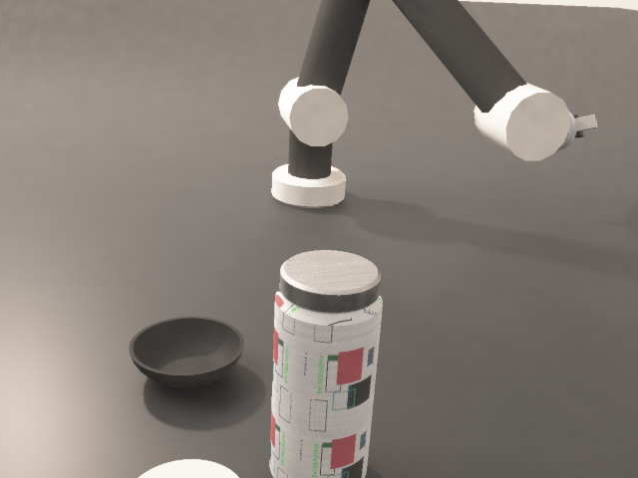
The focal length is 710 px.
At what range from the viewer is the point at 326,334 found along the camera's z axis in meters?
0.398

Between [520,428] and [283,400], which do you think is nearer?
[283,400]

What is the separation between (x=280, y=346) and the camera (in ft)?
1.372

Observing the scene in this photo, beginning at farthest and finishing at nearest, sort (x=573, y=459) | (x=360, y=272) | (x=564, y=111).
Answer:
(x=564, y=111) → (x=573, y=459) → (x=360, y=272)

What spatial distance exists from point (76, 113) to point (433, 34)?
0.809 metres

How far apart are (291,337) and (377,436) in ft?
0.483

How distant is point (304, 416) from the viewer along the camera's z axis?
1.382 feet

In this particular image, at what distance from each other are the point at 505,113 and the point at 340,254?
399 mm

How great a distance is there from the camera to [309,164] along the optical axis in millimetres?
941

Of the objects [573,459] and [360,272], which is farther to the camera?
[573,459]

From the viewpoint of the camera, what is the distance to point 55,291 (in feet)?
2.276

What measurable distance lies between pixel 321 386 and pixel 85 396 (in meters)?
0.221

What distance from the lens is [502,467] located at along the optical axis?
0.486m

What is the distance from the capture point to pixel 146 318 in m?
0.654

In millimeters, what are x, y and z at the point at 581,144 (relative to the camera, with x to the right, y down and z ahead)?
(509, -183, 1359)

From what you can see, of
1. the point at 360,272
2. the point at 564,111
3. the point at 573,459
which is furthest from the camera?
the point at 564,111

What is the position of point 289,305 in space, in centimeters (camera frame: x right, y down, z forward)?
(-1.7, 3.8, 40.8)

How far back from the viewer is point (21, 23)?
2.546 meters

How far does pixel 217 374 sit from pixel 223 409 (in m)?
0.026

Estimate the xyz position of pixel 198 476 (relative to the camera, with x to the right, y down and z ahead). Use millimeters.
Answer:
(-74, 146, 438)

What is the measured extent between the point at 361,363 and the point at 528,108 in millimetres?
446

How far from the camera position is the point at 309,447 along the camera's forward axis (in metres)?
0.429
